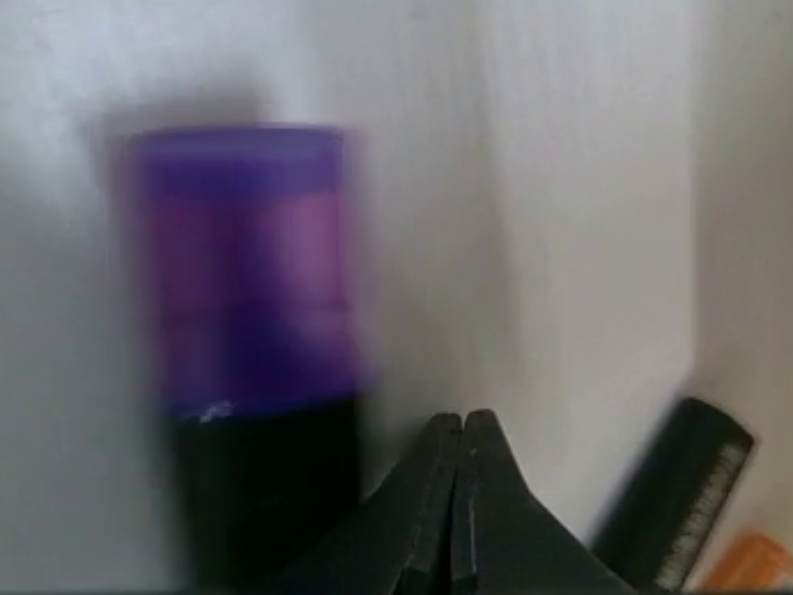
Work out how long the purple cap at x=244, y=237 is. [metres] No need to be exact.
Roughly 0.03m
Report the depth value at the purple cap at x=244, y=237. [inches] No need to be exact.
Roughly 4in
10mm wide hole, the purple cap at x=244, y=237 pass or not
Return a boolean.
False
